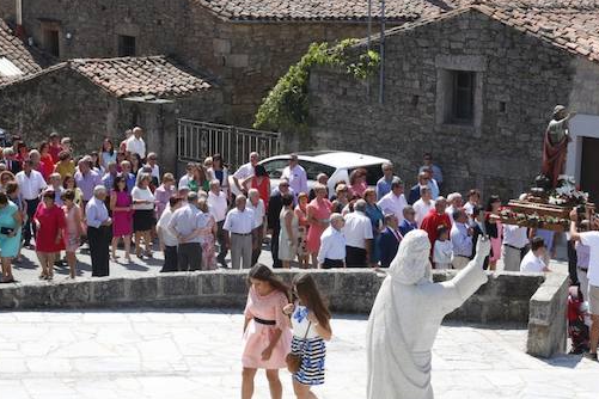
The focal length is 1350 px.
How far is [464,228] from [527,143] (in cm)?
618

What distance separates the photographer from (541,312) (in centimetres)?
1350

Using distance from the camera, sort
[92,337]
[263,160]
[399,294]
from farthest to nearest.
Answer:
[263,160], [92,337], [399,294]

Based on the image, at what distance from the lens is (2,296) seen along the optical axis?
14.2 m

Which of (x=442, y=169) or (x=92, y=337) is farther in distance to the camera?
(x=442, y=169)

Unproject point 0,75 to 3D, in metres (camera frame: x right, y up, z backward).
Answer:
(-6.78, 2.81, -30.57)

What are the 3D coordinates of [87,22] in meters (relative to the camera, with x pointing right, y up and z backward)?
(-5.09, 4.27, -32.42)

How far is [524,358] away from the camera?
13.6m

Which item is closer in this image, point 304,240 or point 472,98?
point 304,240

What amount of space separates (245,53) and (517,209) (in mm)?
13420

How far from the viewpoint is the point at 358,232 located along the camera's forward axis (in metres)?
16.5

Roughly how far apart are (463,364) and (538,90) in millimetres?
10011

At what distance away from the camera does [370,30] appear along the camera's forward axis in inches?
1104

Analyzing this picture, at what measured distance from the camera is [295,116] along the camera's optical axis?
2585 cm

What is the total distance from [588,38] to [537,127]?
1.70 m

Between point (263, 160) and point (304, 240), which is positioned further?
point (263, 160)

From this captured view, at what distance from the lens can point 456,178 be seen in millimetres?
23787

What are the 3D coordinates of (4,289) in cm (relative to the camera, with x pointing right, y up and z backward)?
(-312, -95, -1419)

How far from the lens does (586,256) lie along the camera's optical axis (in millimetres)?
15537

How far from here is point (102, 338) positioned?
13.1 meters

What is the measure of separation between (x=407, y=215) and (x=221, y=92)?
1259cm

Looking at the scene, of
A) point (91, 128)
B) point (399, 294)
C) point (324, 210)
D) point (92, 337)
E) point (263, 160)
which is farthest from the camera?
point (91, 128)

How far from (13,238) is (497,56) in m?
9.72
